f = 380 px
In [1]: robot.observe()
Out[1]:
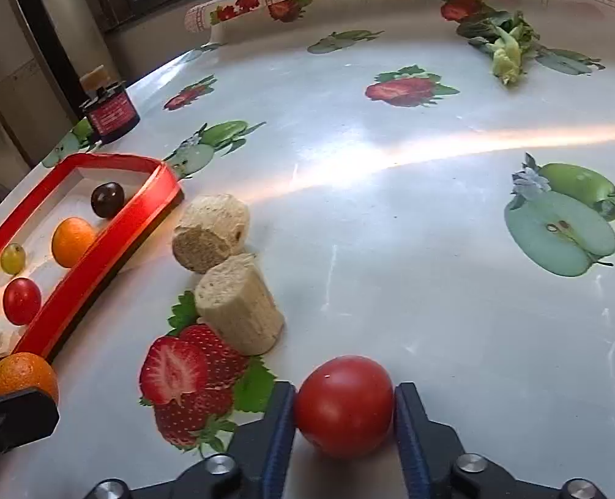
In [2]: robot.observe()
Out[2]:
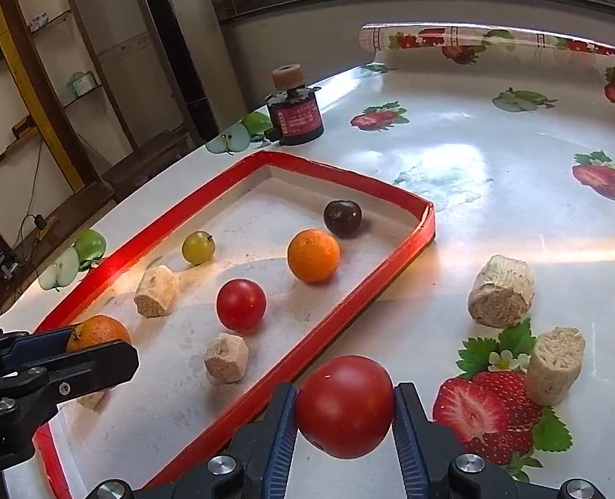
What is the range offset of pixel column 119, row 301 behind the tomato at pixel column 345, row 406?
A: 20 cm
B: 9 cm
A: 20 cm
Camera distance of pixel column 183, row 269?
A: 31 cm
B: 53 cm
A: 31 cm
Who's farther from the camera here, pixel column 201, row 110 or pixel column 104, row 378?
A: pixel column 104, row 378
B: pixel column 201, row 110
B: pixel column 201, row 110
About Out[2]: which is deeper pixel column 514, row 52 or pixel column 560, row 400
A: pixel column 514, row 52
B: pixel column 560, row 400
A: pixel column 514, row 52
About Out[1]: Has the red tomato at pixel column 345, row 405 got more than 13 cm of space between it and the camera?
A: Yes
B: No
B: No
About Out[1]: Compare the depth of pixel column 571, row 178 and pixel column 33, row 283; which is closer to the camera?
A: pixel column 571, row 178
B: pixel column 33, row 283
A: pixel column 571, row 178
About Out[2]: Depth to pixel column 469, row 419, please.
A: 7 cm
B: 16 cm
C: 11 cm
B: 16 cm
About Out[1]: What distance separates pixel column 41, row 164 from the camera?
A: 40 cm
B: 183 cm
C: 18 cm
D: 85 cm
A: 40 cm
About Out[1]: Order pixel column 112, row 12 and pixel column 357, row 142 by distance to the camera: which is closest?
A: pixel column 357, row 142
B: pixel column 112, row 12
A: pixel column 357, row 142
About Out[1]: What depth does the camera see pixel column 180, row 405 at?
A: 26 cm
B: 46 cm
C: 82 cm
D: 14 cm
D: 14 cm
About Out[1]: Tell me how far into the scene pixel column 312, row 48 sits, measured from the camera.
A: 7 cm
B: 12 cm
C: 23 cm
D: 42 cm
D: 42 cm
